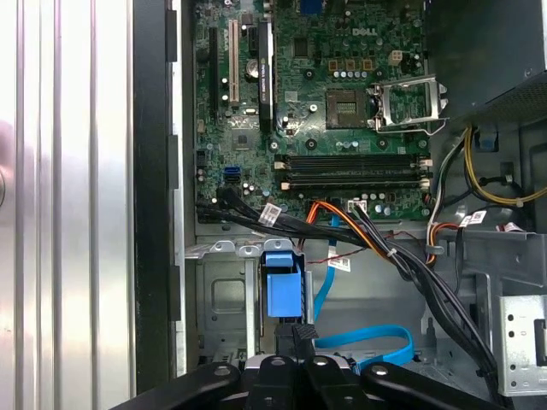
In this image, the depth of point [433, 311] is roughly 25.4 cm.
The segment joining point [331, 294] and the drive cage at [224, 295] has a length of 11.5 cm.
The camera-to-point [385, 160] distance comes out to 35.0 cm.
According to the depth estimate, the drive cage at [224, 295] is 36.1 cm from the camera.
